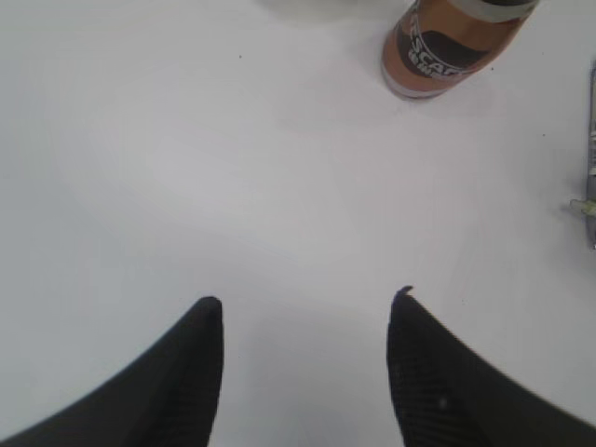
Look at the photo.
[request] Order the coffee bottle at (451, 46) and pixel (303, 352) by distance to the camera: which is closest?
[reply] the coffee bottle at (451, 46)
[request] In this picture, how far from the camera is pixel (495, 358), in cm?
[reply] 32.8 cm
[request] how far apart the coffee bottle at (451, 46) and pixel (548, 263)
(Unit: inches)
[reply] 7.3 in
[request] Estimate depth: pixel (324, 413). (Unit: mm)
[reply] 307 mm
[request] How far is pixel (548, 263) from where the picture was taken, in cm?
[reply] 33.8 cm
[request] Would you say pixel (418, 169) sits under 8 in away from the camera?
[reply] no
